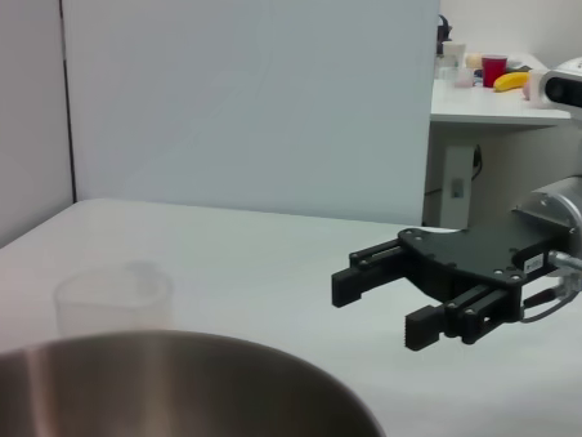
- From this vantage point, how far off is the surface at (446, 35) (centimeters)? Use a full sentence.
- Seen from the camera, the surface at (446, 35) lies at a depth of 253.4 cm.
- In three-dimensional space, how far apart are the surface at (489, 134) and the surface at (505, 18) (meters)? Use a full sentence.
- The actual distance between the surface at (489, 134) and the surface at (505, 18) is close to 0.930 m.
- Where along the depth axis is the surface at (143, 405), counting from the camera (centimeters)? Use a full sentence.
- From the lens, the surface at (143, 405) is about 40.6 cm away.
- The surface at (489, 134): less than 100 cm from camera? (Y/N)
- N
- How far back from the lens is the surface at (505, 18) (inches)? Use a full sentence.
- The distance from the camera to the surface at (505, 18) is 100.2 in.
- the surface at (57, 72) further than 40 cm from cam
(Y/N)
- Y
